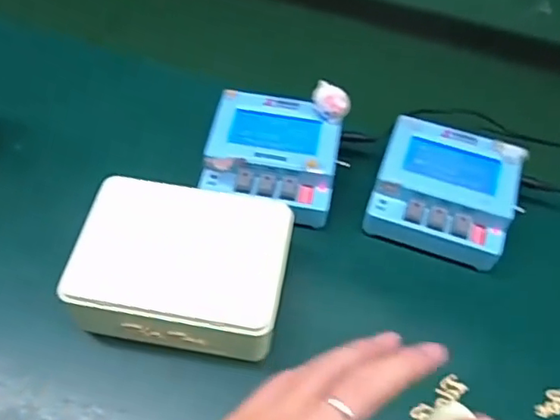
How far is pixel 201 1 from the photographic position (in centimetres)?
71.1

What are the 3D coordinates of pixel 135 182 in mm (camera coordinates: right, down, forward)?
(-107, -20, 424)

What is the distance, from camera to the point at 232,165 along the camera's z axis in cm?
45.0

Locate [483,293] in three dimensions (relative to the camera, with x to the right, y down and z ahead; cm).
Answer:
(15.3, 6.2, 43.7)

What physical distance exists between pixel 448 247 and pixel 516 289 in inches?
2.30

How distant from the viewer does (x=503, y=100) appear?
0.657m

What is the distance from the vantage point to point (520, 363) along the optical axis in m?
0.406

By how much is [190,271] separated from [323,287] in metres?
0.106

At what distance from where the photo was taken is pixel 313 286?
1.434 ft

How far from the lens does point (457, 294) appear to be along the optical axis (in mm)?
438

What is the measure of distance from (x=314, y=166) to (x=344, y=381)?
0.721 ft

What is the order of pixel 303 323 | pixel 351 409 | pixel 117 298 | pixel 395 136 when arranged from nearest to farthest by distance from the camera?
pixel 351 409, pixel 117 298, pixel 303 323, pixel 395 136

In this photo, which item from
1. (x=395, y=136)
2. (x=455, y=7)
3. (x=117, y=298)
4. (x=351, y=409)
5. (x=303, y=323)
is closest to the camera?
(x=351, y=409)

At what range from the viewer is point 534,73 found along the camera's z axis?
661 millimetres

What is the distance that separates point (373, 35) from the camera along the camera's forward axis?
0.746m

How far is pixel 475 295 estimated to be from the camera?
43.7cm

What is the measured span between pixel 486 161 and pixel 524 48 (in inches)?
12.00

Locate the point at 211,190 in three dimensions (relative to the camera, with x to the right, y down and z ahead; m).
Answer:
(-0.054, -0.015, 0.450)

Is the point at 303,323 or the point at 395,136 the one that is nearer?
the point at 303,323

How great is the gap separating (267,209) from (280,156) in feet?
0.188

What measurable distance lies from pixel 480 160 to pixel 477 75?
268mm

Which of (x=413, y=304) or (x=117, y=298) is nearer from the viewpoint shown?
(x=117, y=298)

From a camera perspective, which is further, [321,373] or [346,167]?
[346,167]
